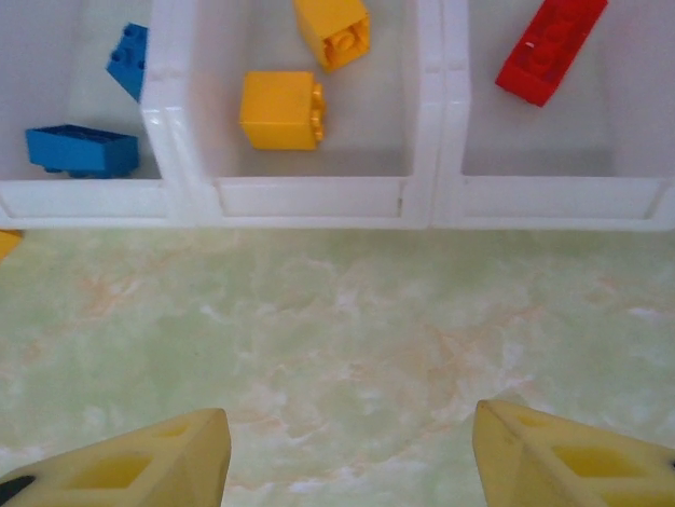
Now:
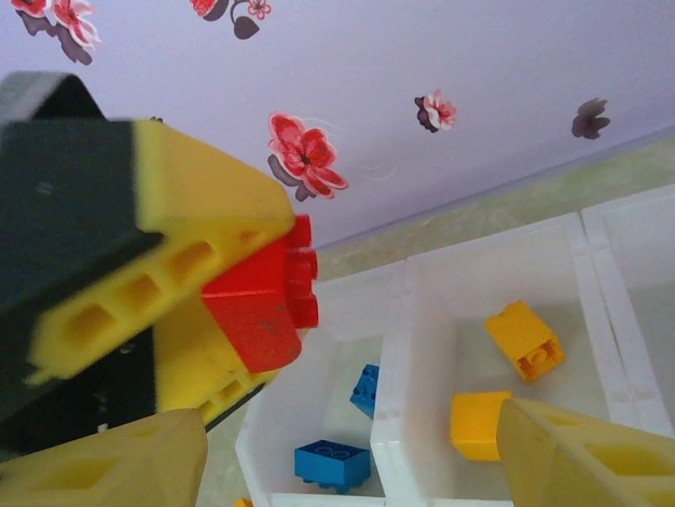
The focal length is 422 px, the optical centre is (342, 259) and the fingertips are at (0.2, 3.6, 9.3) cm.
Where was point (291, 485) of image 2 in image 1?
[27, 174]
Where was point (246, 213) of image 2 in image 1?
out of view
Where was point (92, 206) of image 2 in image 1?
out of view
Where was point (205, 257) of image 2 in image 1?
out of view
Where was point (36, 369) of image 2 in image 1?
out of view
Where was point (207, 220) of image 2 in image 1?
out of view
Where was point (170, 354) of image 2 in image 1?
out of view
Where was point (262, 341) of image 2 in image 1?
out of view
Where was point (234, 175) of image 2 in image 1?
out of view
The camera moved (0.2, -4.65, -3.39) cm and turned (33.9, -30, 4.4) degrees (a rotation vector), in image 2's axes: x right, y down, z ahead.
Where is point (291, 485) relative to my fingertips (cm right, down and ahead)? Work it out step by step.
Match in image 1: (27, 174)
Lens distortion: too large to triangulate
Estimated depth ≈ 31.6 cm
Right of the camera ≈ -3.9 cm
Down from the camera ≈ 17.1 cm
From the fingertips = (right, down, depth) − fingertips = (-3.9, 17.1, 31.6) − (0.2, 3.6, 9.3) = (-4.1, 13.5, 22.3) cm
Between the fingers? no
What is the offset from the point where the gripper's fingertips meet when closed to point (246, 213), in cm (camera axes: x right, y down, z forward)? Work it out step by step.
Match in image 1: out of view, so can't triangulate
Estimated depth ≈ 9.3 cm
Right of the camera = (x − centre x) × depth ÷ focal length = (246 − 342) × 9.3 ÷ 422 = -2.1 cm
Down from the camera = (y − centre y) × depth ÷ focal length = (213 − 259) × 9.3 ÷ 422 = -1.0 cm
From the fingertips = (right, down, depth) − fingertips = (-2.1, -1.0, 9.3) − (0.2, 3.6, 9.3) = (-2.3, -4.6, 0.0) cm
Between the fingers? no
